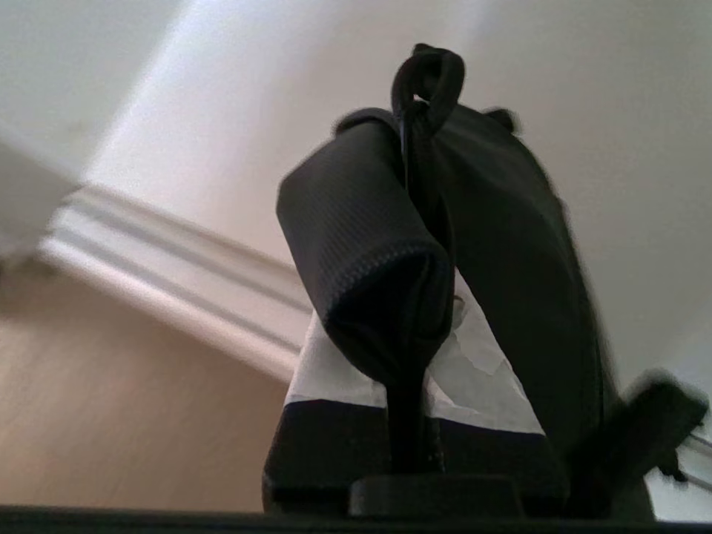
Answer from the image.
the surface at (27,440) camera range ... 61.7cm.
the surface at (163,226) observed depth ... 57.7cm.
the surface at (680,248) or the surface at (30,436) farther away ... The surface at (30,436).
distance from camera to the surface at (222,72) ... 62.3cm.
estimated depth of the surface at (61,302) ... 67.1cm.
